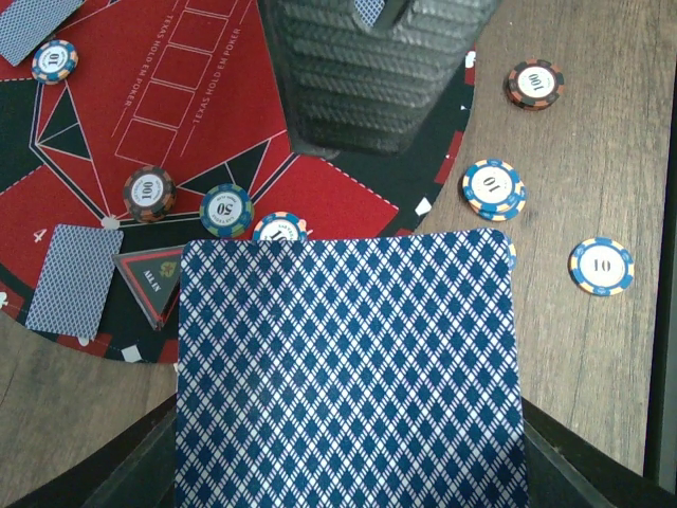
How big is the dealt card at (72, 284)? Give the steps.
Physical size ≈ 8.4 cm
Endpoints: (59, 334), (89, 228)
Size in the image = √((89 - 59)² + (334 - 228)²) = 110 px
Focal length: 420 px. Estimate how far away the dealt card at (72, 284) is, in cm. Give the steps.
Depth = focal length · physical size / size in the image = 420 · 8.4 / 110 = 32.1 cm
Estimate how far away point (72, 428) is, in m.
0.298
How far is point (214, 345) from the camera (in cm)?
7.4
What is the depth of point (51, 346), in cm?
31.4
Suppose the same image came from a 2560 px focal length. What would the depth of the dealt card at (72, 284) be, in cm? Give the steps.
Depth = focal length · physical size / size in the image = 2560 · 8.4 / 110 = 195.5 cm
